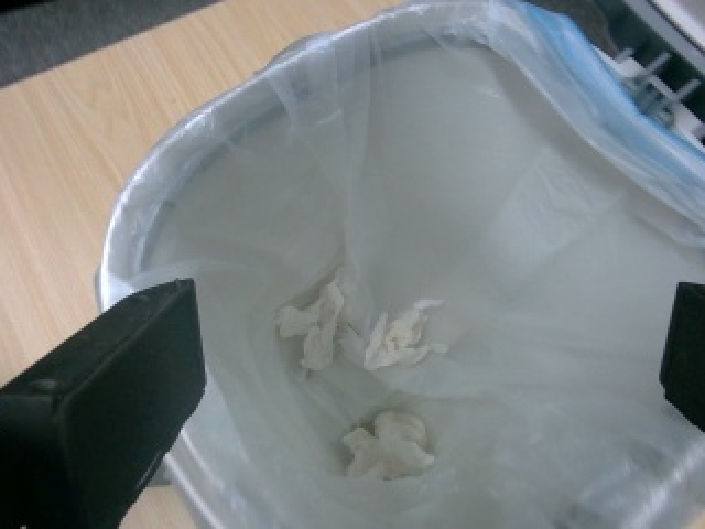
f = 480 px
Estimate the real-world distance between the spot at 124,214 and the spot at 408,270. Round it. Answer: 8 in
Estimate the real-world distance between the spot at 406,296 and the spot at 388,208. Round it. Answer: 3 in
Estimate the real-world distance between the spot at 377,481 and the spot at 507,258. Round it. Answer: 7 in
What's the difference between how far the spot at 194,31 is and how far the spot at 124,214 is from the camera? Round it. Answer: 13 in
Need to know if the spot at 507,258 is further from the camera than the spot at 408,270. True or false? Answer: False
